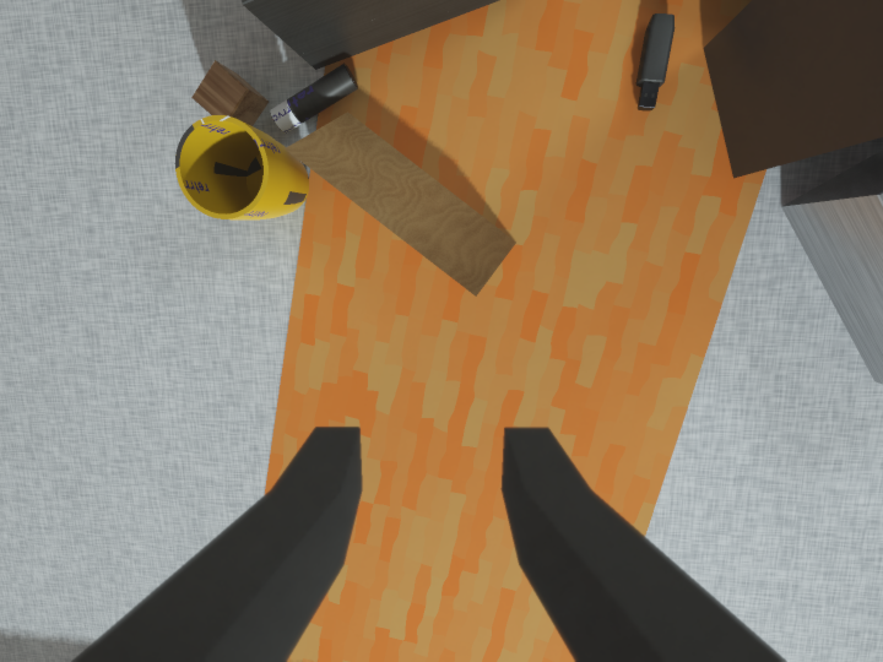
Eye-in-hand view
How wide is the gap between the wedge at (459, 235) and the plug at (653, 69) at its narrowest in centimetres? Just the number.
9
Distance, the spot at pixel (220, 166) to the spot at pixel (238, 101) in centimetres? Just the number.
4
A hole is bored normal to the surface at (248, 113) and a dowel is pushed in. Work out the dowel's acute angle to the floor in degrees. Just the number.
0
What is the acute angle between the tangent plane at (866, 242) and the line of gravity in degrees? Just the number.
0
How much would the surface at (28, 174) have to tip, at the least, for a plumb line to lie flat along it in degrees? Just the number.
90
